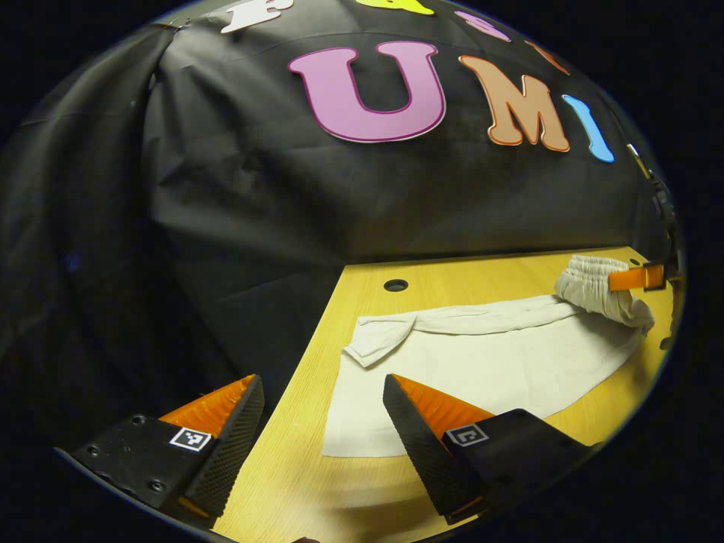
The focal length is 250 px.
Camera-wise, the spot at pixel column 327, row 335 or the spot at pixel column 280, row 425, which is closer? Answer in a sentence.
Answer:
Comparing the spot at pixel column 327, row 335 with the spot at pixel column 280, row 425, the nearer to the camera is the spot at pixel column 280, row 425.
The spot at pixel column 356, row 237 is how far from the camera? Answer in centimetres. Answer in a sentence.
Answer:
The distance between the lens and the spot at pixel column 356, row 237 is 57.1 centimetres.
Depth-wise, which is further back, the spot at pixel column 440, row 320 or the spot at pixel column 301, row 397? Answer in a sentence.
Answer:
Between the spot at pixel column 440, row 320 and the spot at pixel column 301, row 397, the one lying at greater depth is the spot at pixel column 440, row 320.
